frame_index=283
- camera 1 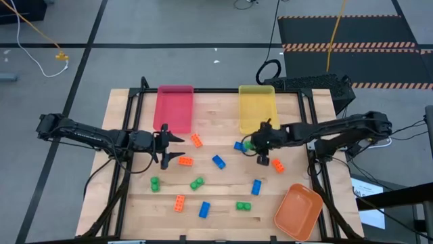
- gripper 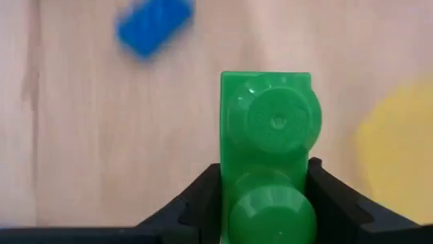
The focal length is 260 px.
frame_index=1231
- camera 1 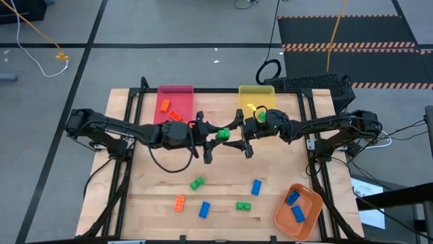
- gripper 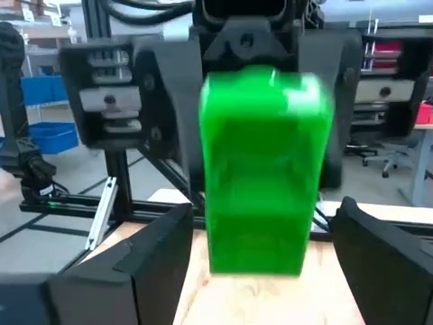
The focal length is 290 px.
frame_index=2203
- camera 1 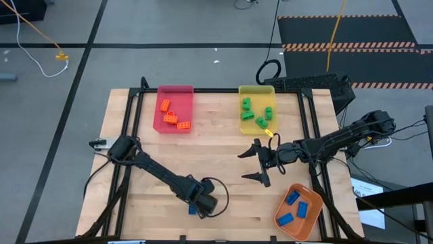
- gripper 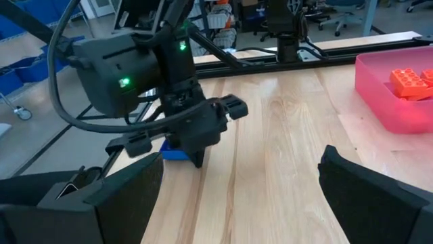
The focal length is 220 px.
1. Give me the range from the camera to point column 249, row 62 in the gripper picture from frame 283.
The depth at point column 249, row 62 in the gripper picture from frame 283 is 23 cm.
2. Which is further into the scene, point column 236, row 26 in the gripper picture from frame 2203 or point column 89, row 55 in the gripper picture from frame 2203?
Of the pair point column 236, row 26 in the gripper picture from frame 2203 and point column 89, row 55 in the gripper picture from frame 2203, the one farther out is point column 236, row 26 in the gripper picture from frame 2203.
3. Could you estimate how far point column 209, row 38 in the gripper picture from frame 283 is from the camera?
Point column 209, row 38 in the gripper picture from frame 283 sits 24 cm from the camera.
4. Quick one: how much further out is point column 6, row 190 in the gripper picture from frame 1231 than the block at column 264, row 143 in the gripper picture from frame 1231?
From the camera, point column 6, row 190 in the gripper picture from frame 1231 is more distant than the block at column 264, row 143 in the gripper picture from frame 1231 by 302 cm.
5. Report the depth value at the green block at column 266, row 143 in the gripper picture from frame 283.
The green block at column 266, row 143 in the gripper picture from frame 283 has a depth from the camera of 8 cm.
